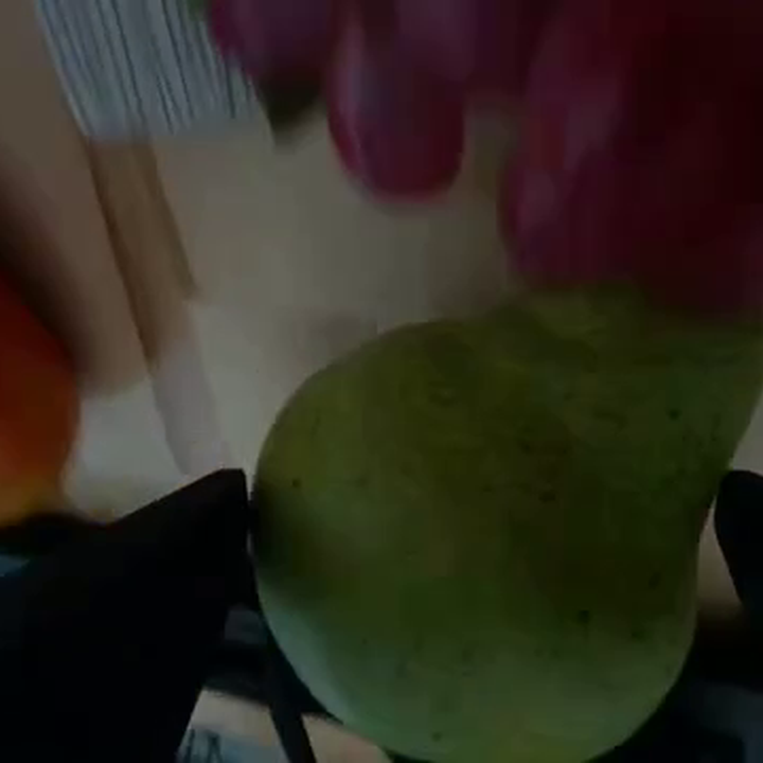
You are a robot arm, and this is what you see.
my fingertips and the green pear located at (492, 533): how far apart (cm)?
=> 2.4 centimetres
